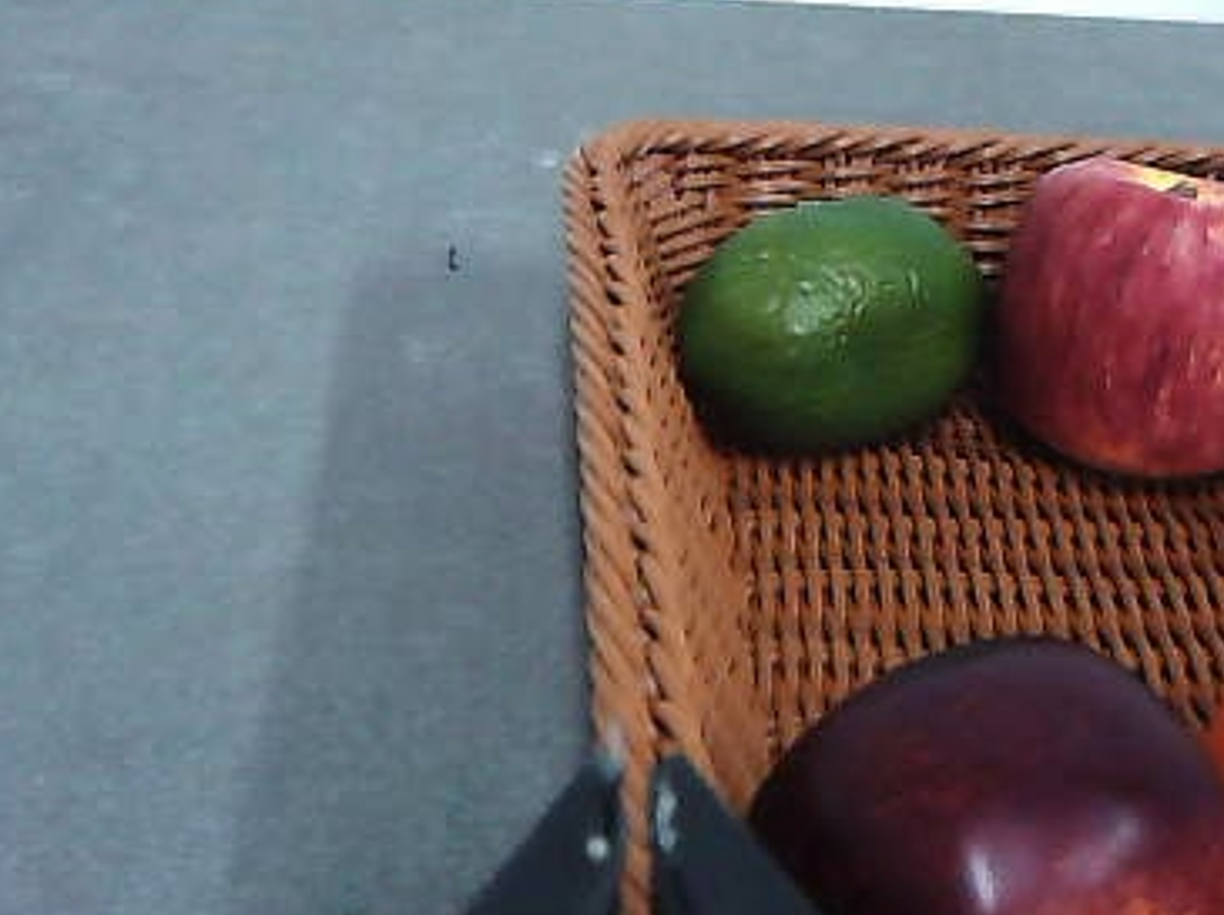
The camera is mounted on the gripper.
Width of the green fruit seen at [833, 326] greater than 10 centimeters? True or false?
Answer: False
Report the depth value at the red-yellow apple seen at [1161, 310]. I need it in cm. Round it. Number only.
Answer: 33
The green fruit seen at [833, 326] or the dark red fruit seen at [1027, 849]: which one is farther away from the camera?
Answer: green fruit
